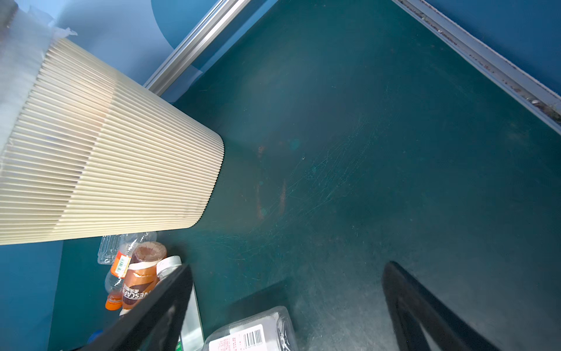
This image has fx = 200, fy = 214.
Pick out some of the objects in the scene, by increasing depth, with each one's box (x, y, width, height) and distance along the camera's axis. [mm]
cream ribbed trash bin: [0, 11, 224, 233]; 218 mm
clear plastic container: [202, 306, 96, 45]; 232 mm
brown Nescafe bottle: [121, 242, 46, 72]; 353 mm
plastic bottle orange cap: [105, 295, 17, 16]; 390 mm
clear plastic container: [98, 232, 59, 33]; 419 mm

